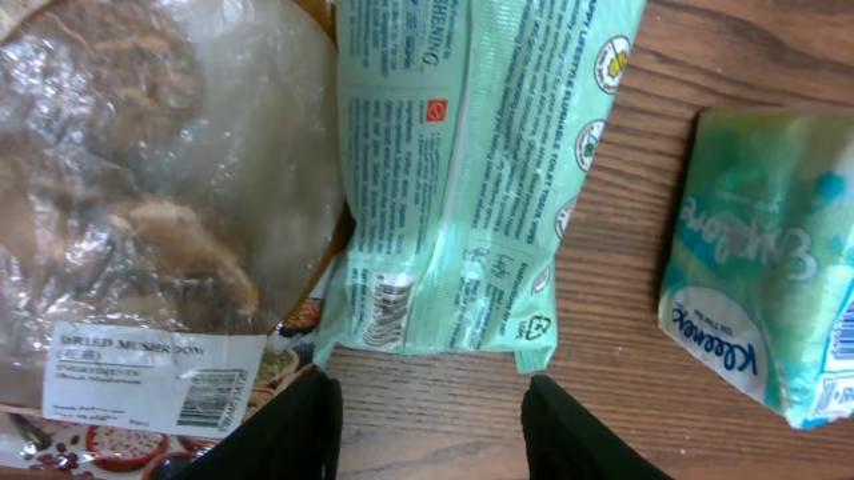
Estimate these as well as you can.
(1) Need to align with the teal packet at pixel x=754, y=307: what's my horizontal and vertical correction, in centimetres? No need to be exact.
Solution: right: 9, up: 1
(2) Looking down the gripper's axis, how far ahead of the tips is the teal packet at pixel x=754, y=307, in centimetres? No need to be exact. Just the number.
Solution: 2
